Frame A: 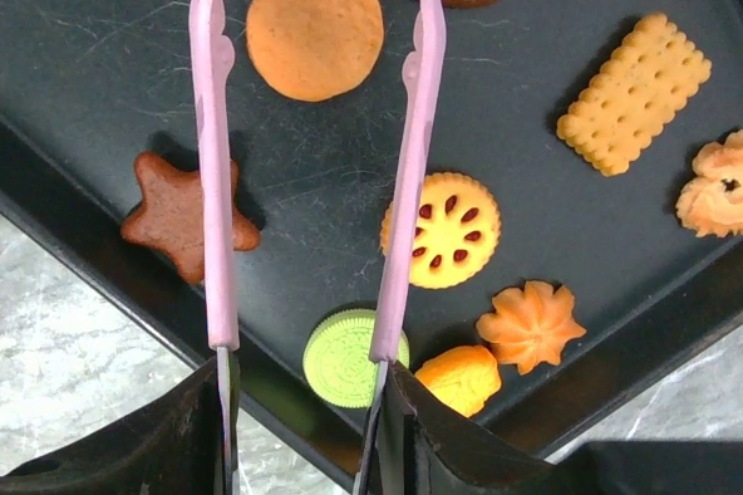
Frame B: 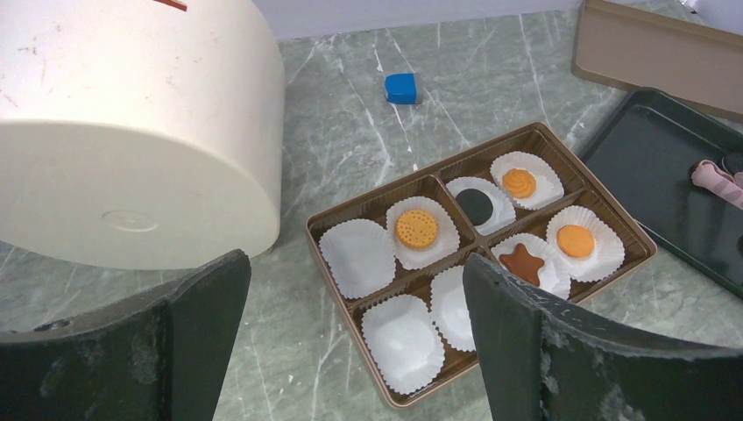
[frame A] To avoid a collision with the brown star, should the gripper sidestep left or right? Right.
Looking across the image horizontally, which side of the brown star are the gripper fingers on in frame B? Left.
